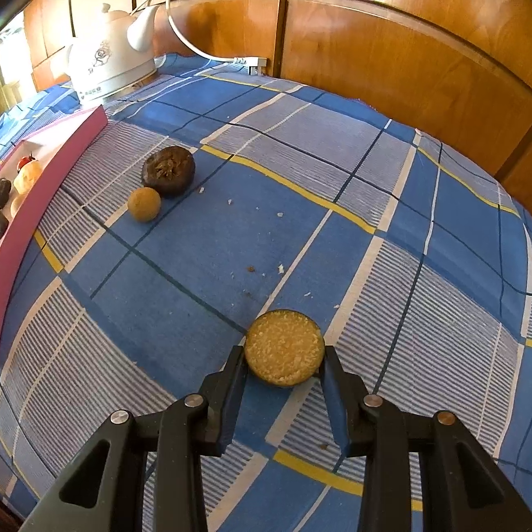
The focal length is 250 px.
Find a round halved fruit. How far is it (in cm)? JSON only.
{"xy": [284, 346], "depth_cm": 10.7}
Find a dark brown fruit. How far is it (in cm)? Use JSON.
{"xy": [168, 170], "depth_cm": 14.8}
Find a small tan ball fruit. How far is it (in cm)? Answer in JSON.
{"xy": [143, 204], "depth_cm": 13.9}
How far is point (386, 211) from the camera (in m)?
0.177
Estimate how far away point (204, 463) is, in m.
0.097
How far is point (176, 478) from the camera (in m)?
0.044
